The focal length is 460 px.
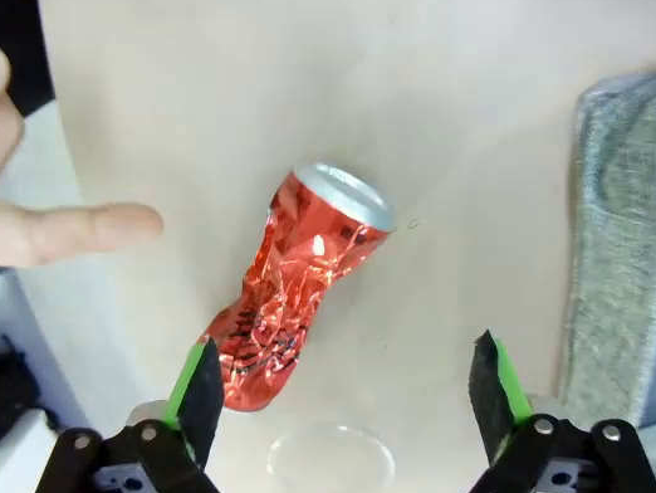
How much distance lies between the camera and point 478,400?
0.130 meters

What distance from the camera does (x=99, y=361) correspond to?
1436 millimetres

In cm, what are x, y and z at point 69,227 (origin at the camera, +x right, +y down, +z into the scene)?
(-9.0, -0.6, 14.1)

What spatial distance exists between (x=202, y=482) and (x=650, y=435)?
1.116 feet

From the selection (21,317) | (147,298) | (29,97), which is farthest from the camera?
(21,317)

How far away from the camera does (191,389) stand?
0.114m

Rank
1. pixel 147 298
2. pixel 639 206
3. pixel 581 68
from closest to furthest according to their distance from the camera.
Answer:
pixel 639 206 < pixel 581 68 < pixel 147 298

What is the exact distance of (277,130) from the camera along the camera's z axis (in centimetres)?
21.7

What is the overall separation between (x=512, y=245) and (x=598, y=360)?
3.06 inches

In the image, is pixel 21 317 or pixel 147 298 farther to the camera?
pixel 21 317

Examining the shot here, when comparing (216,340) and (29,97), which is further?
(29,97)

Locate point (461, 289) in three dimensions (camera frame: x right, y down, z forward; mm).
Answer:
(73, 24, 240)

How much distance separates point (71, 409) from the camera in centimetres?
156.7

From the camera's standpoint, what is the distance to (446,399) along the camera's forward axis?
27.1 cm

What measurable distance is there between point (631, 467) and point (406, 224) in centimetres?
16.8

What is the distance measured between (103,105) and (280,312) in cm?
14.7

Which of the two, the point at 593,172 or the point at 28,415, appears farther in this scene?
the point at 28,415

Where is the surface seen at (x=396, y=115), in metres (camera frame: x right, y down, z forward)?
(0.033, -0.062, 0.209)

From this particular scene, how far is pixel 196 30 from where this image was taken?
0.657 feet

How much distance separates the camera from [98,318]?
1.364 meters

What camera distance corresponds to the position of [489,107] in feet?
0.665

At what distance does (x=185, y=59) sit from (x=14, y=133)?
0.100 m

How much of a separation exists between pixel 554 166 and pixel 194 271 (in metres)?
0.203
